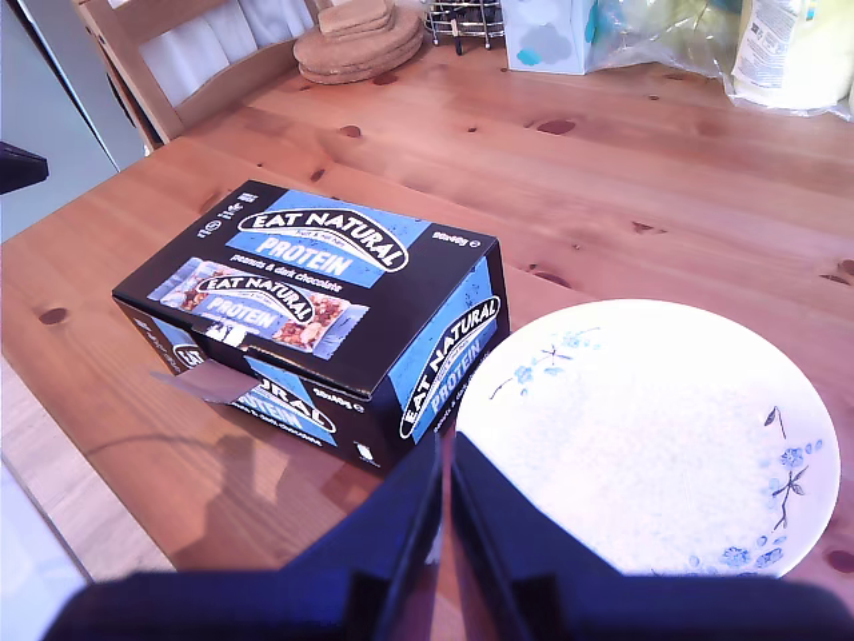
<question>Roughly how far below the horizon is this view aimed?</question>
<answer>Roughly 43°.</answer>
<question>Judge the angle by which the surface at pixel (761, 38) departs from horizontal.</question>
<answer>Roughly 90°.</answer>
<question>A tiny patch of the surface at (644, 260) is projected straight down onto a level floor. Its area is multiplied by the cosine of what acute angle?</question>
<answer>Roughly 0°.</answer>
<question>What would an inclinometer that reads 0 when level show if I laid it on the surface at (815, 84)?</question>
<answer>Roughly 79°.</answer>
